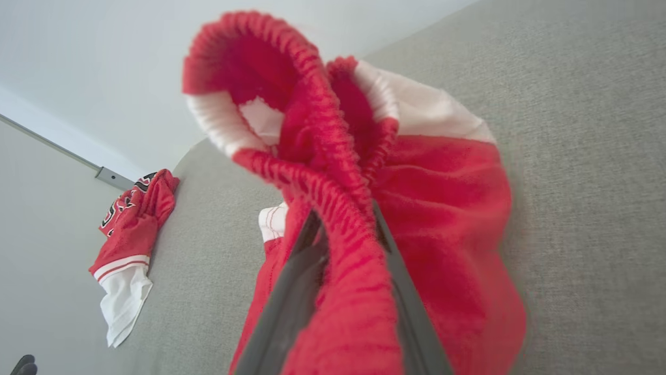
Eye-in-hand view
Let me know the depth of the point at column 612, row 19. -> about 17.9 centimeters
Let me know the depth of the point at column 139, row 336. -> about 37.6 centimeters
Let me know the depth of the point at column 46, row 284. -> about 88.9 centimeters
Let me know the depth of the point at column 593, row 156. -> about 14.9 centimeters
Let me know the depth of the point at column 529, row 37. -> about 21.6 centimeters
